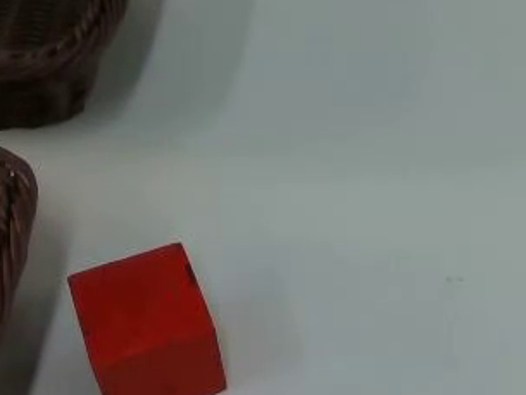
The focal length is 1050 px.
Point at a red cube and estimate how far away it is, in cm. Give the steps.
Position in the image: (149, 333)
Endpoints: (88, 353), (209, 313)
Apparent span = √((209 - 88)² + (353 - 313)²) = 127 px
Actual span ≈ 4.8 cm
Distance from the camera = focal length · actual span / apparent span = 1050 · 4.8 / 127 = 39.7 cm
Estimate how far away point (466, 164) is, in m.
0.531
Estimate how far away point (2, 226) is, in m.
0.430
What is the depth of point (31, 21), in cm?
58.9
